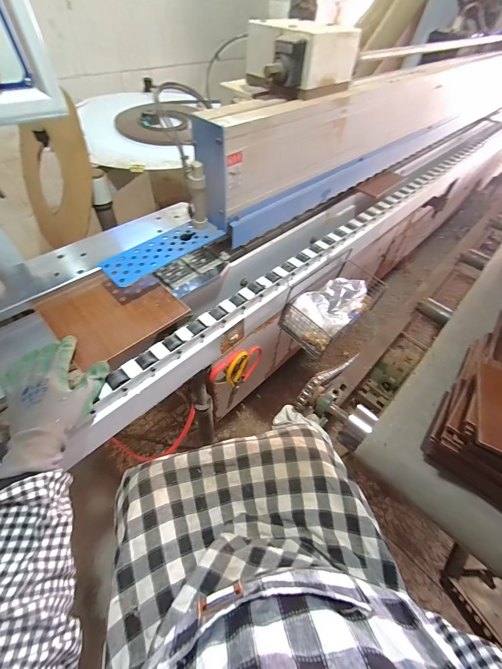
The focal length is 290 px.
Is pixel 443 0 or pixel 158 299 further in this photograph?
pixel 443 0

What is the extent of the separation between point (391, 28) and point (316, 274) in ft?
4.575

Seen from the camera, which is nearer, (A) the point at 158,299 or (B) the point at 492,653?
(B) the point at 492,653

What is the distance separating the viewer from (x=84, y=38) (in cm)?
158.6

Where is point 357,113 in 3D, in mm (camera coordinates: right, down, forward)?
(237, -494, 639)

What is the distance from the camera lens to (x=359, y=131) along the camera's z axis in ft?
2.261

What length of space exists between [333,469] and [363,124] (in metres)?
0.775

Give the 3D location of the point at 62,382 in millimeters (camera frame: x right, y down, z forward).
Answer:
(-248, 63, 375)

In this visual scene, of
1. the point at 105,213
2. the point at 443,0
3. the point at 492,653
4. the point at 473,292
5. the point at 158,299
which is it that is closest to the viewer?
the point at 492,653

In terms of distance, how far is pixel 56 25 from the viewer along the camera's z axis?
1487 mm

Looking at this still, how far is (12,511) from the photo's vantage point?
28.6 cm

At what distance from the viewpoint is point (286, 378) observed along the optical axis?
152.5 cm

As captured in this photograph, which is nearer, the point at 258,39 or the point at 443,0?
the point at 258,39

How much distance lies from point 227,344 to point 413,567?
3.920ft

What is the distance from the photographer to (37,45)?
0.402 m

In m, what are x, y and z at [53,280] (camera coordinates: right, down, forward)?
(-0.465, -0.127, 0.674)

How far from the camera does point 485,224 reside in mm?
1499

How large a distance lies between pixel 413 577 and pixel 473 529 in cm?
74.6

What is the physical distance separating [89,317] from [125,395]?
15.3cm

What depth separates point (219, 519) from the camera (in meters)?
0.527

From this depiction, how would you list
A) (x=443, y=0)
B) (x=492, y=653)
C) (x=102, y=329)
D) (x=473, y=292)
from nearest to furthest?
(x=492, y=653)
(x=102, y=329)
(x=473, y=292)
(x=443, y=0)

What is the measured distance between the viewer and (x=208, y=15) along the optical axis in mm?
1799

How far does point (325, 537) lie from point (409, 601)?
235 millimetres
